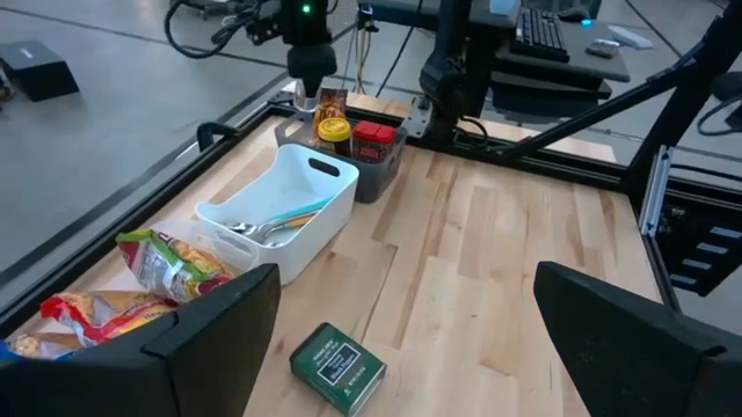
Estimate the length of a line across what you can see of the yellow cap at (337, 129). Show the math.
Actual span ≈ 4.9 cm
Edges: (318, 129), (350, 129)
Span in the image = 350 - 318 = 32 px
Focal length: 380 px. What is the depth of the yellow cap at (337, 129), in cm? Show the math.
Depth = focal length · actual span / span in the image = 380 · 4.9 / 32 = 58.2 cm
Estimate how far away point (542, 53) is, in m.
1.016
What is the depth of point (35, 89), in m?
2.510
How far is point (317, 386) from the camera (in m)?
0.360
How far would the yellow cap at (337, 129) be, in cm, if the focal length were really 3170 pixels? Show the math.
Depth = focal length · actual span / span in the image = 3170 · 4.9 / 32 = 485.4 cm
